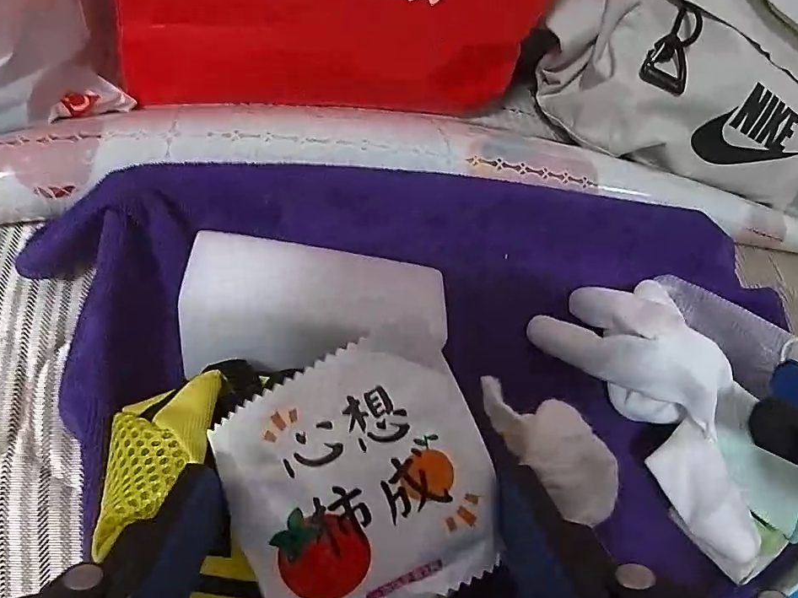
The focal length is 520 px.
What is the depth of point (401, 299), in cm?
15.7
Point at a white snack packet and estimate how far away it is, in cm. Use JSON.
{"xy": [368, 498], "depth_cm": 10.9}
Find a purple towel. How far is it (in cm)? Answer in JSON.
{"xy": [452, 228], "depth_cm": 22.8}
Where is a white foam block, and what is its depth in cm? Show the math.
Location: (309, 295)
Endpoints: (177, 304), (444, 297)
Size in pixels = √((444 - 177)² + (304 - 297)²) = 267 px
Real size ≈ 8.1 cm
Depth = focal length · real size / size in pixels = 520 · 8.1 / 267 = 15.8 cm
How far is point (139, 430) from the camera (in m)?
0.124
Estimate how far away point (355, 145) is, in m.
0.212
